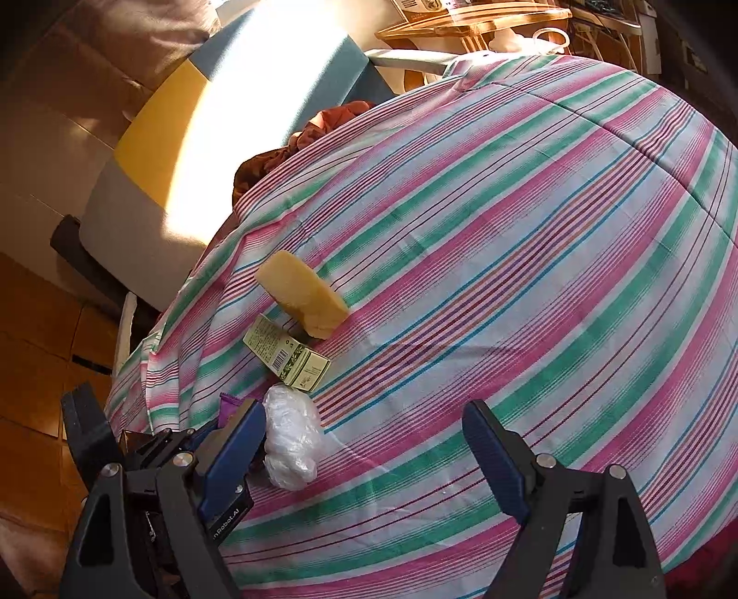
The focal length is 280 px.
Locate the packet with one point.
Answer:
(229, 407)

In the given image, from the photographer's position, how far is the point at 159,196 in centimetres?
64.3

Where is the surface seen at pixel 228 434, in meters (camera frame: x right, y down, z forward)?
(-0.047, 0.039, 0.085)

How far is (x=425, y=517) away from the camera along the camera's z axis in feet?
0.45

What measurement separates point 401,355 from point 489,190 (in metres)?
0.15

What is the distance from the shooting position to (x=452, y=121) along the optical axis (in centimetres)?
25.3

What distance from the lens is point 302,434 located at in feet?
0.57

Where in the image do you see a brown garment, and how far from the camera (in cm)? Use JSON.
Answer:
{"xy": [322, 129], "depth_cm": 44.0}

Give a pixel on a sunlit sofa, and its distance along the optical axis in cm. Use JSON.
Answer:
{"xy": [207, 115], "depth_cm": 53.9}

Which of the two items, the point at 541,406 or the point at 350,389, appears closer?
the point at 541,406

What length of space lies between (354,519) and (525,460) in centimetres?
13.9

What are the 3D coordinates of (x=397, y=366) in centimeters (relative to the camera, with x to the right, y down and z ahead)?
(2.3, 3.0, 18.9)

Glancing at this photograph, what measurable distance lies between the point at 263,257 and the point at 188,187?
2.070ft

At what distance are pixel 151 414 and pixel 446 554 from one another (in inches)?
15.47

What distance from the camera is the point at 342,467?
17.8 cm

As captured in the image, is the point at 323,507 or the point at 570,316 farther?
the point at 323,507

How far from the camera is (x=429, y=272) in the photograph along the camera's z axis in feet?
0.67

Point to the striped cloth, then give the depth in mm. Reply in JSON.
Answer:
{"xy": [507, 230], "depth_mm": 182}

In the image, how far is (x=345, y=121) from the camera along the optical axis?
505mm

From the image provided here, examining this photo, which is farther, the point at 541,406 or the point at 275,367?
the point at 275,367

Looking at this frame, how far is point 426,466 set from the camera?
0.501 ft
